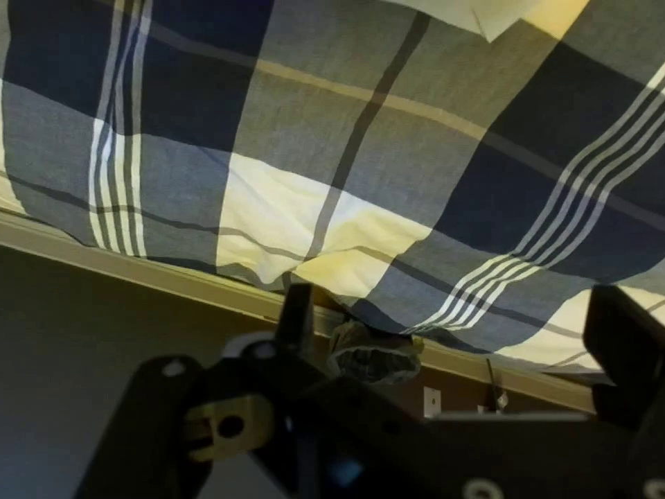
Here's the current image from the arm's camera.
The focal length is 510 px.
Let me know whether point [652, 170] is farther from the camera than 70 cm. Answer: nope
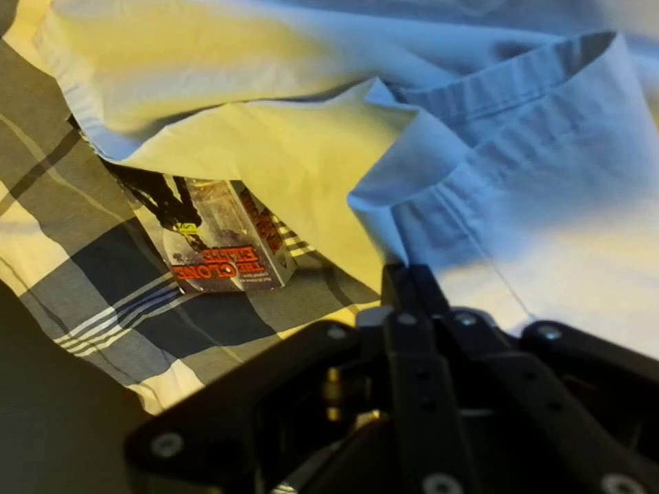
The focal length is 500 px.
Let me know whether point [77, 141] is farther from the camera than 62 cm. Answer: nope
